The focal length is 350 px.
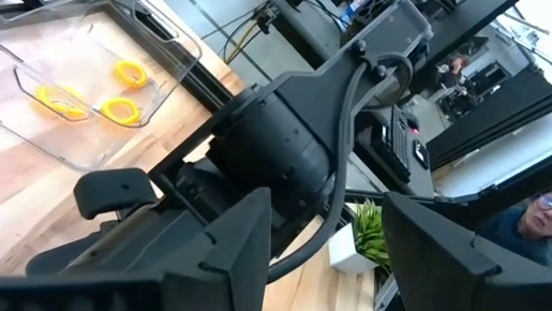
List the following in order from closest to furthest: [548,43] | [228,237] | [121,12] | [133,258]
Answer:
[228,237] < [133,258] < [121,12] < [548,43]

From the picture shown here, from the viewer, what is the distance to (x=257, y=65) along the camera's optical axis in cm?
274.8

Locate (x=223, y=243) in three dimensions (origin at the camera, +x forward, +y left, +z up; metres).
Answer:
(0.070, 0.010, -0.017)

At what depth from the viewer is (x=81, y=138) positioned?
447mm

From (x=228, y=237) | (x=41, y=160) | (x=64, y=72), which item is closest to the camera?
(x=228, y=237)

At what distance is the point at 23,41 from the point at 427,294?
0.57 meters

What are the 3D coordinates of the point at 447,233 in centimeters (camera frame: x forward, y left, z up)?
(7.4, -3.8, -1.7)

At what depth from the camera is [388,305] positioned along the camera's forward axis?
688 millimetres

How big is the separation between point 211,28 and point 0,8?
2269mm

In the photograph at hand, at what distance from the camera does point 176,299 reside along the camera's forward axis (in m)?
0.04

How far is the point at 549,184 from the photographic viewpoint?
0.55 metres

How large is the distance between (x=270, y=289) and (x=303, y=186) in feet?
1.23

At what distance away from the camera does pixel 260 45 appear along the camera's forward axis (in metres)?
2.95

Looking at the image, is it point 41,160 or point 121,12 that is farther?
point 121,12

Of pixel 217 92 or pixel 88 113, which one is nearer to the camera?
pixel 88 113

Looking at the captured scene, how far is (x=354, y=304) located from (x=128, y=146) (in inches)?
18.06

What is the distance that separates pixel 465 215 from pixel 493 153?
3.93 metres

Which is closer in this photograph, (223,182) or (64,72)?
(223,182)

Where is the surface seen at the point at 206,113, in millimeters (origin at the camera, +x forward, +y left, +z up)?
(645, 126, 78)

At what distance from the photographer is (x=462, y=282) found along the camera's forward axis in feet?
0.20

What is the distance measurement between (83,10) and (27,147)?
28.0 centimetres

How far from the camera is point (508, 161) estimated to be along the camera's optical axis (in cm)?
380.3

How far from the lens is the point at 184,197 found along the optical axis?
0.19 m
